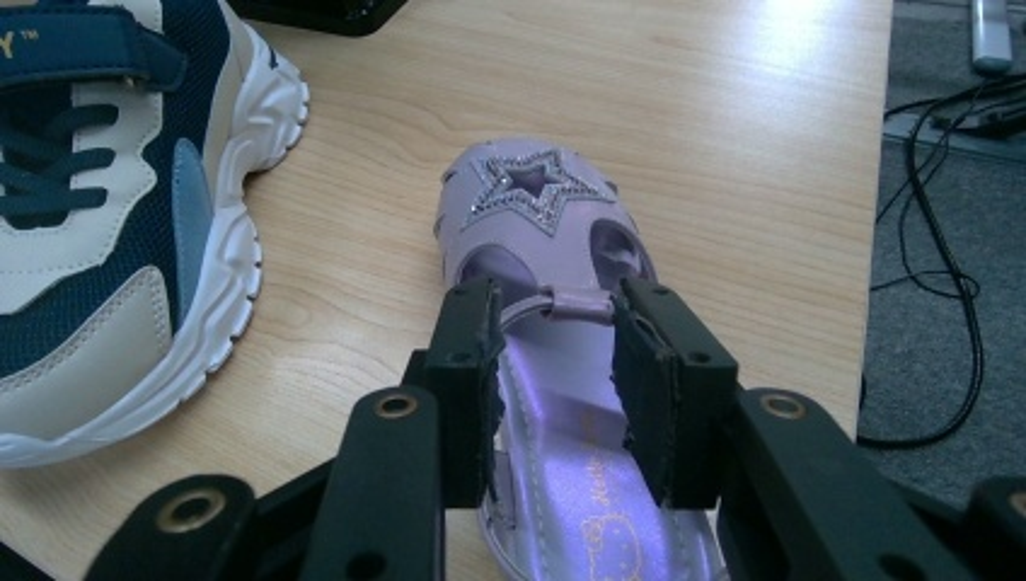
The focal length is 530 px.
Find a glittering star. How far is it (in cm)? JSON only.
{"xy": [533, 187], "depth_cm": 16.7}
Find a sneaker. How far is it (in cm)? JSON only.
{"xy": [156, 100], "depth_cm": 18.1}
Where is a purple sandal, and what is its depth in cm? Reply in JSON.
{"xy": [535, 231], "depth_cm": 15.5}
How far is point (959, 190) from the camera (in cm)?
101.0
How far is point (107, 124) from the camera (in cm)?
17.1
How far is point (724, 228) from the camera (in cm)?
21.4
